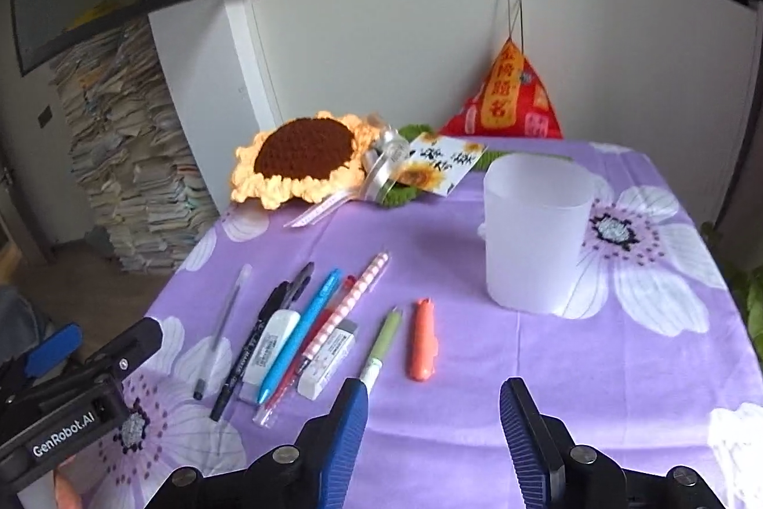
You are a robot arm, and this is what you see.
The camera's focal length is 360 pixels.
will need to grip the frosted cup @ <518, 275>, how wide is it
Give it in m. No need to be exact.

Approximately 0.06 m

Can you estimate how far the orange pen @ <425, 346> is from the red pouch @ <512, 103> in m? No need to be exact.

Approximately 0.43 m

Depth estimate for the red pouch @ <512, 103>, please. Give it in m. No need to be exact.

Approximately 0.48 m

